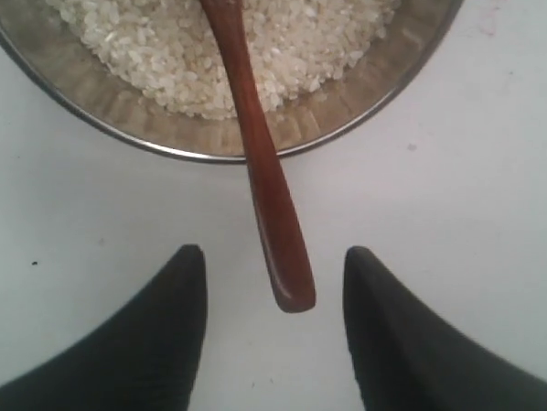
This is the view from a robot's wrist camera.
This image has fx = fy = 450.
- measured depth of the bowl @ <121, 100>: 0.149m
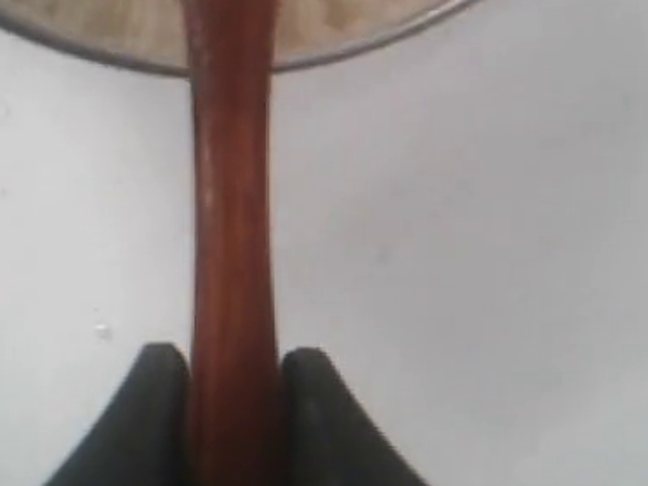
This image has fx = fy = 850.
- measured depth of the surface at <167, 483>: 0.091m
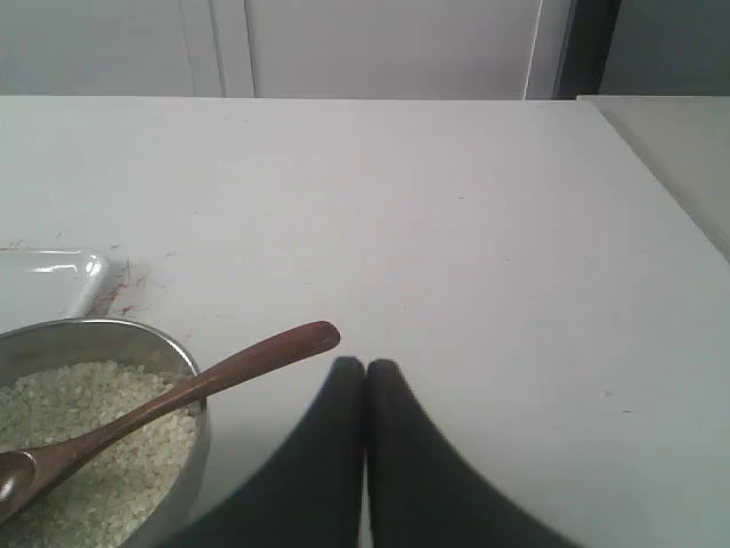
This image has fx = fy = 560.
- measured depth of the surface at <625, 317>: 0.404m
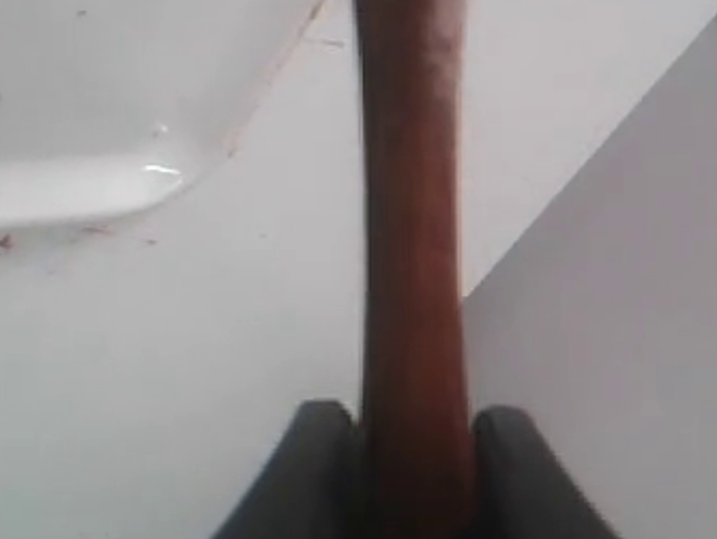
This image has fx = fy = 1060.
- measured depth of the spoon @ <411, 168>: 0.099m
